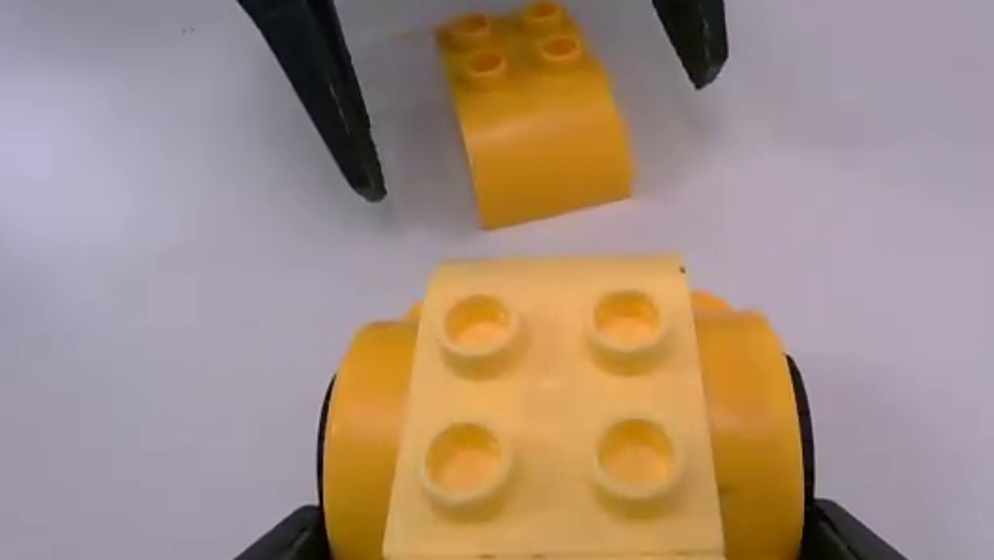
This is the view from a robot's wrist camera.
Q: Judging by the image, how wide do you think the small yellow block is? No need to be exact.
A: 3 cm
